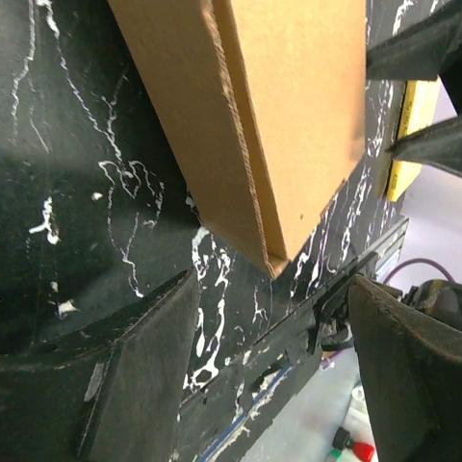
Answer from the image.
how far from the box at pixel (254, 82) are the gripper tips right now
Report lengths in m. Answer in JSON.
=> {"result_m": 0.074}
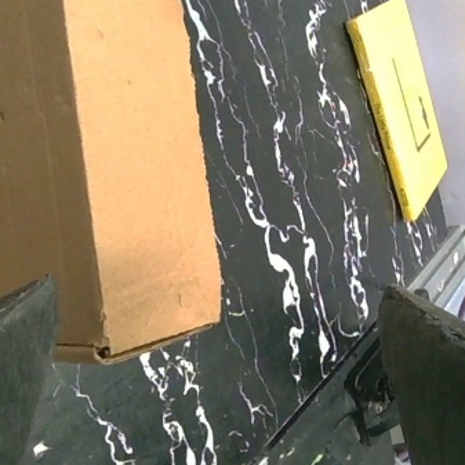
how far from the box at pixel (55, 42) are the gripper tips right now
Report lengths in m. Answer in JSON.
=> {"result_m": 0.090}
